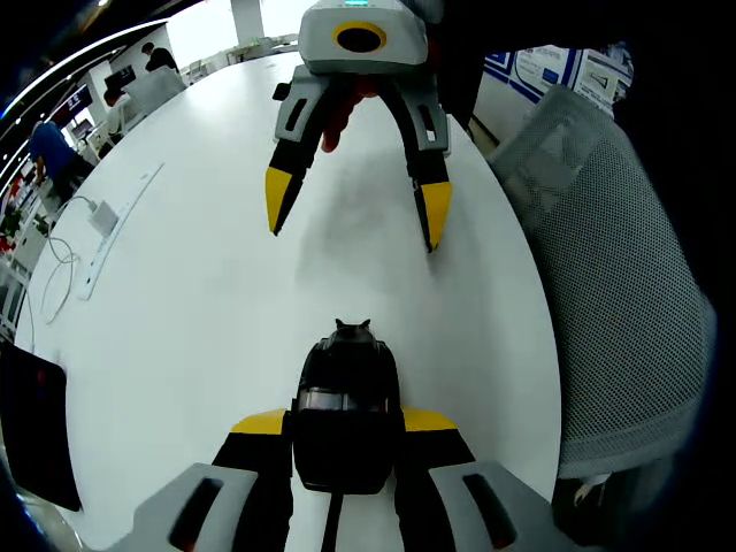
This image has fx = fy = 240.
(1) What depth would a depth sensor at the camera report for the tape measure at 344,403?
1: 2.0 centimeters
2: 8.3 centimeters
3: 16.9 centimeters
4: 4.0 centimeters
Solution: 2
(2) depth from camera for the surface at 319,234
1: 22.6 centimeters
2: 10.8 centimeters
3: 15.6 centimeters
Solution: 1
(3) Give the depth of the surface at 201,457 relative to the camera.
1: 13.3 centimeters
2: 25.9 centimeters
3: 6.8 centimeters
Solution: 1
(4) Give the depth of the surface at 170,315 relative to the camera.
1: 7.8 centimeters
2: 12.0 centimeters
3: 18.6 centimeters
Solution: 3
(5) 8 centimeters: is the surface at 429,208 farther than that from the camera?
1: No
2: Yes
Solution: 2
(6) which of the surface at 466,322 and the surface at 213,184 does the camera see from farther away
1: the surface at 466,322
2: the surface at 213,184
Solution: 2
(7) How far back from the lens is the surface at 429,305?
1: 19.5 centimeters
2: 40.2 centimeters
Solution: 1
